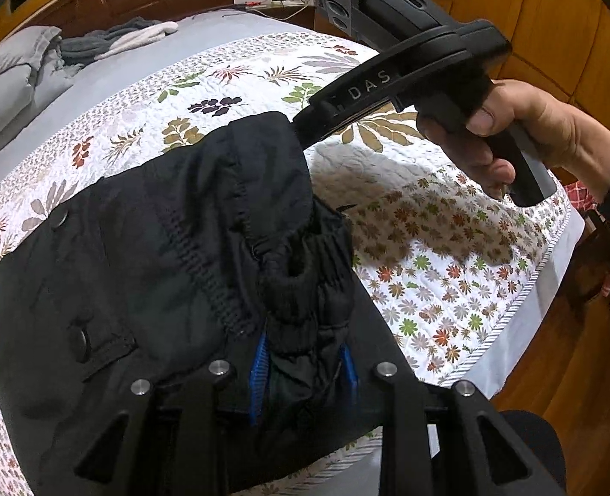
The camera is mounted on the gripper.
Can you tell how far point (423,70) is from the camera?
about 97mm
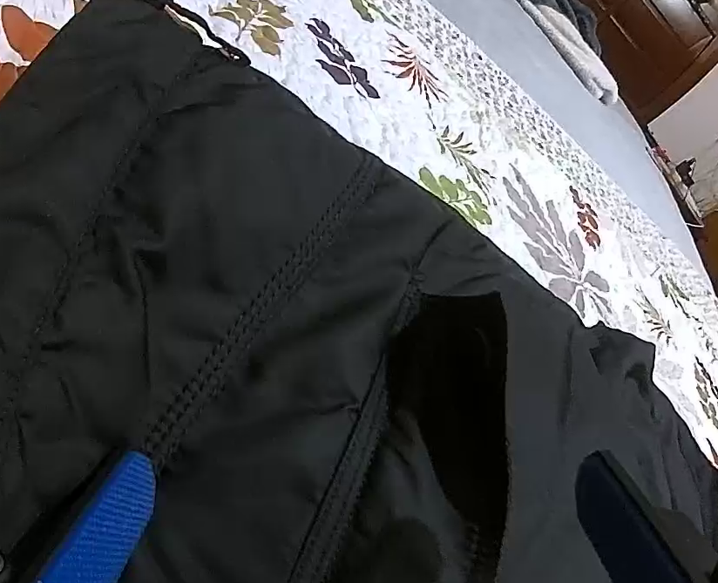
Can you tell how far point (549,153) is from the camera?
about 649mm
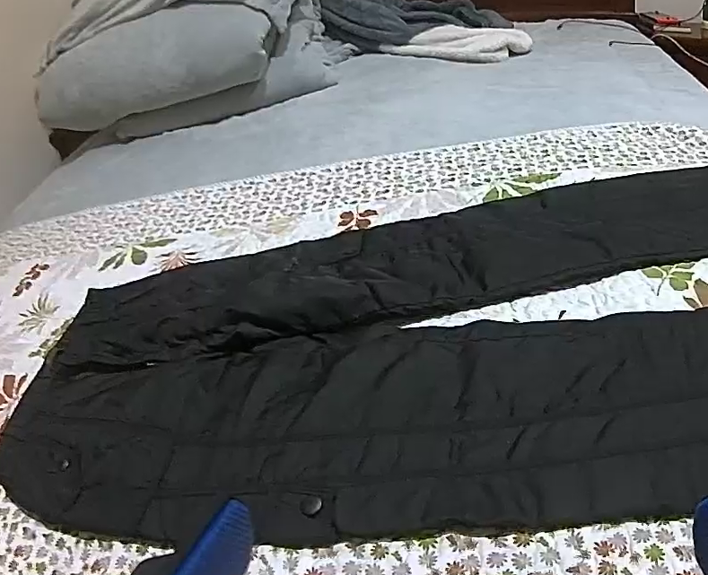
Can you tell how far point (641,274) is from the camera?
about 514mm
